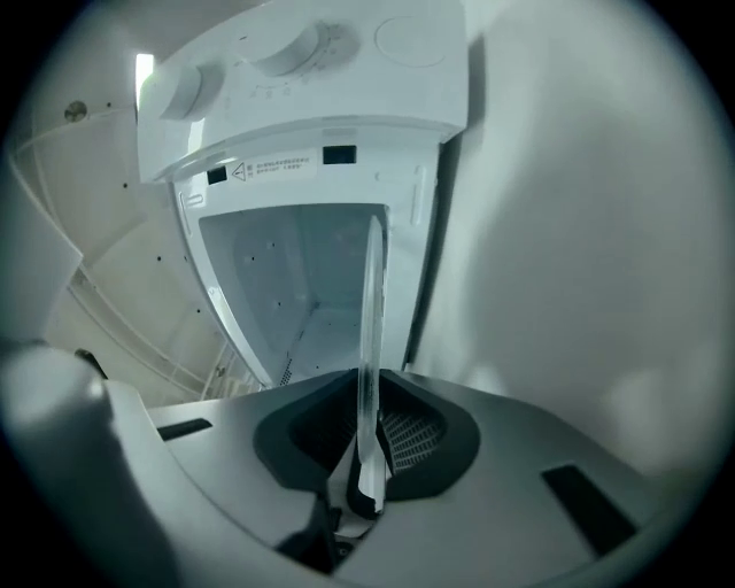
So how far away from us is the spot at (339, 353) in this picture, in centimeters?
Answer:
Roughly 35.6 cm.
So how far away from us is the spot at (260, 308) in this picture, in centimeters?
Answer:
Roughly 24.9 cm.
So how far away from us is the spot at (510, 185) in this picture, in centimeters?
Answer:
Roughly 6.3 cm.
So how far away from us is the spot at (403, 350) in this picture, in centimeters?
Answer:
Roughly 18.9 cm.
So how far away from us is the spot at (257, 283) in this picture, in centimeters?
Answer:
Roughly 24.8 cm.
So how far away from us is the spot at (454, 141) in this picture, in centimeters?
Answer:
Roughly 10.2 cm.
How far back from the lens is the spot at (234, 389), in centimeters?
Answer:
Roughly 215.4 cm.
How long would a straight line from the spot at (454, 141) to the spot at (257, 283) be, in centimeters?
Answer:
Roughly 30.2 cm.
